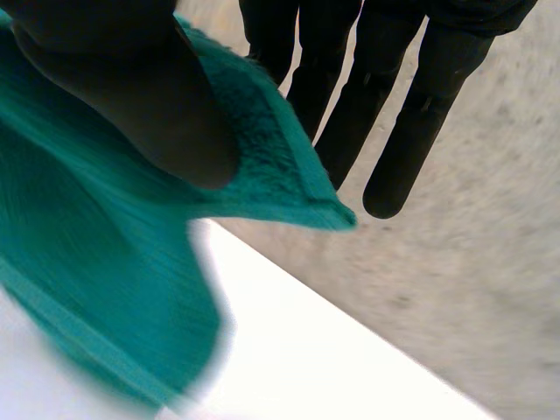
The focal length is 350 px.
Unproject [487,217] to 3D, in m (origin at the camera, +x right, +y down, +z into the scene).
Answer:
(0.312, 0.015, 0.506)

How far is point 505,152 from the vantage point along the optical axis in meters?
0.497

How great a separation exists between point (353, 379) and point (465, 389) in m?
0.218

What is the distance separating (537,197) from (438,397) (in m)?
0.311

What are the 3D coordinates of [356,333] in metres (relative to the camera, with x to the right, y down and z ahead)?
(0.128, 0.204, 0.554)

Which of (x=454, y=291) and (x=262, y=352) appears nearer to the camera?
(x=262, y=352)

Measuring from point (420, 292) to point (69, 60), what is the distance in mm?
581

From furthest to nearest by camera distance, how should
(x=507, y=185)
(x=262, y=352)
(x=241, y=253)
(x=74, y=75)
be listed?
(x=241, y=253)
(x=507, y=185)
(x=262, y=352)
(x=74, y=75)

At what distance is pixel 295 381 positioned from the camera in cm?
37.6

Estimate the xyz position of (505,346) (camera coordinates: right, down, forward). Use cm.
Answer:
(32.9, 20.1, 49.1)

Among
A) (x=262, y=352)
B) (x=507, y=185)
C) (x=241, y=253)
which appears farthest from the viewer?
(x=241, y=253)

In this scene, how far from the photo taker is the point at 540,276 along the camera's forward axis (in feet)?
1.551

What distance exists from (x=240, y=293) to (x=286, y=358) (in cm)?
13.4

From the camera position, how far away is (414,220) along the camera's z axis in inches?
22.05

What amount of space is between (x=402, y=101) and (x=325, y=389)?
1.492 feet

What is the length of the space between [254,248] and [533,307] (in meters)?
0.475

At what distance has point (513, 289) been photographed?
48.8cm

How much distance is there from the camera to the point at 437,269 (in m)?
0.540

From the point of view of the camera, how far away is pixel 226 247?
66.4 centimetres

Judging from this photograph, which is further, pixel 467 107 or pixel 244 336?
pixel 467 107

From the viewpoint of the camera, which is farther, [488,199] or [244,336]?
[488,199]

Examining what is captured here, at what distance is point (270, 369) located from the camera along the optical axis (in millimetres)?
374

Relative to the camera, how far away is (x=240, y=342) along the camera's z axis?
1.301 ft
